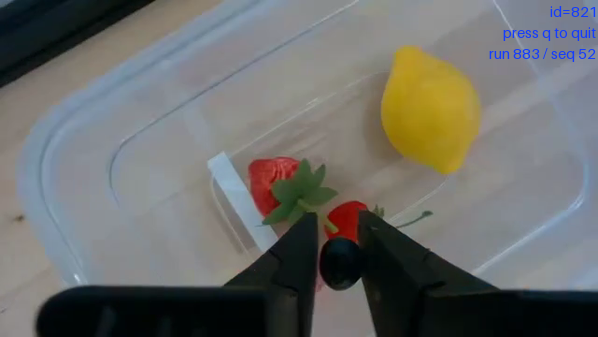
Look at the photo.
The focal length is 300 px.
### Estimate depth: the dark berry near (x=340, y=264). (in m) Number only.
0.088

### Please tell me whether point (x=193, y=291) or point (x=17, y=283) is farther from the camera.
point (x=17, y=283)

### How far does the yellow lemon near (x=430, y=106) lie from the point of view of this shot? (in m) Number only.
0.140

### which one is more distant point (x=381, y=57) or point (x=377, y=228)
point (x=381, y=57)

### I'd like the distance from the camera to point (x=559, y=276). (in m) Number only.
0.175

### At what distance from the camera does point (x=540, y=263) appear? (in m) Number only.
0.175

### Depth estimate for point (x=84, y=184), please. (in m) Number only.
0.161

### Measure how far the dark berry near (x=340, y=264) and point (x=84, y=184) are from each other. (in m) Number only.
0.149

